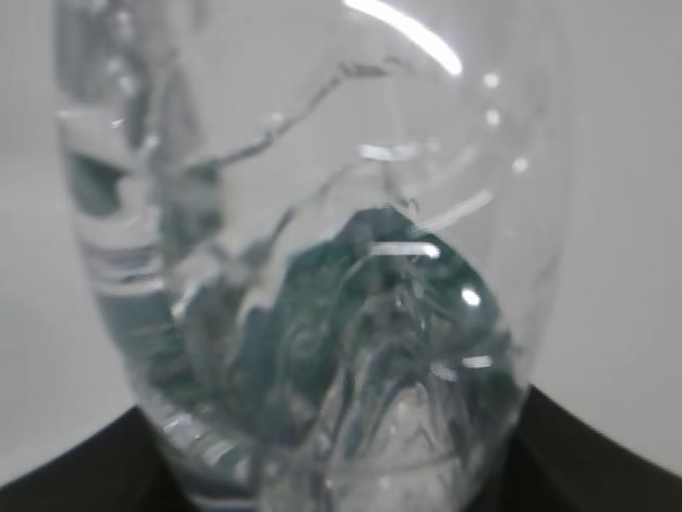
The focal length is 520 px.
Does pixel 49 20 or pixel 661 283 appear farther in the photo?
pixel 661 283

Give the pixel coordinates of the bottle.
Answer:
(321, 300)

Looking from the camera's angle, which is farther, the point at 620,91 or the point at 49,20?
the point at 620,91

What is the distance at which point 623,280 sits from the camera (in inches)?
14.83

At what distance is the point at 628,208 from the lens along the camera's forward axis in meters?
0.382

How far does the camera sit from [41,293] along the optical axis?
9.32 inches

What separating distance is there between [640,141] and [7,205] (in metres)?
0.403

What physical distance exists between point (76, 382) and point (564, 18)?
432 millimetres

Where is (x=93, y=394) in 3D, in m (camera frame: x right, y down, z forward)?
(-0.124, 0.078, 0.262)

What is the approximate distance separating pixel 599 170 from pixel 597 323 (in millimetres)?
114

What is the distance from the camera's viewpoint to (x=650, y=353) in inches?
14.64

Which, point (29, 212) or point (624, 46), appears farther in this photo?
point (624, 46)

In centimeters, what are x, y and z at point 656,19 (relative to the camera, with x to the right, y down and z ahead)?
(24.7, -17.0, 41.4)

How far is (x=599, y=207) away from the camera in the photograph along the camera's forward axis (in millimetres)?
388

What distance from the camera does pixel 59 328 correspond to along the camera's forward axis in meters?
0.245

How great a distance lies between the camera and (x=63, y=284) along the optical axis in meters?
0.248

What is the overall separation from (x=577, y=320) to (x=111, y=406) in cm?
31.1

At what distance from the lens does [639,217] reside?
1.241ft
